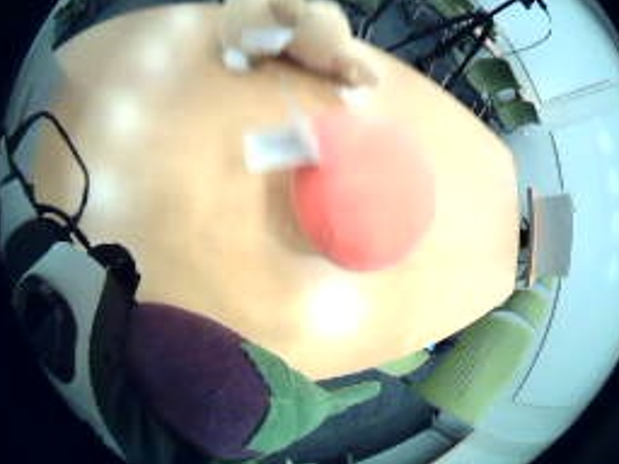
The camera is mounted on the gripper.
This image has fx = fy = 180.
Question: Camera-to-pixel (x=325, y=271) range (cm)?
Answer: 17.9 centimeters.

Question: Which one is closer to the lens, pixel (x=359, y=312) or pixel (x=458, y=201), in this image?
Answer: Pixel (x=359, y=312).

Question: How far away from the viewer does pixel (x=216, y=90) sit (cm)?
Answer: 14.3 centimeters.

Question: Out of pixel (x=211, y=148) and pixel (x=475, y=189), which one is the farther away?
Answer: Pixel (x=475, y=189).

